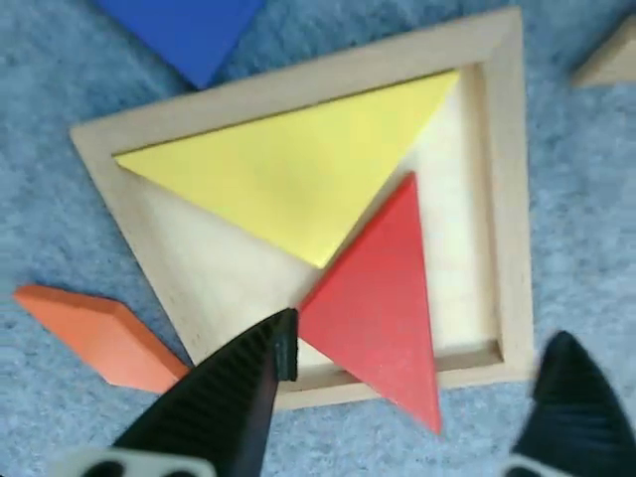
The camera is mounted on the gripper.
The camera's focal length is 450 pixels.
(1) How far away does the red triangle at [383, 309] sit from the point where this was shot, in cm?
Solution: Its depth is about 14.8 cm.
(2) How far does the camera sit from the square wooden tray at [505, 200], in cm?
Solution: Estimated at 12.6 cm.
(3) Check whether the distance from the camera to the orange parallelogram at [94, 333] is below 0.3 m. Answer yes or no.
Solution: yes
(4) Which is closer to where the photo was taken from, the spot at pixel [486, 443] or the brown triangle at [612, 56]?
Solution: The brown triangle at [612, 56] is nearer.
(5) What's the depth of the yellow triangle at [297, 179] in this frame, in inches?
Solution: That's 5.0 in.
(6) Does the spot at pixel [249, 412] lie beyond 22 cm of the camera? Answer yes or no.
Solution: no
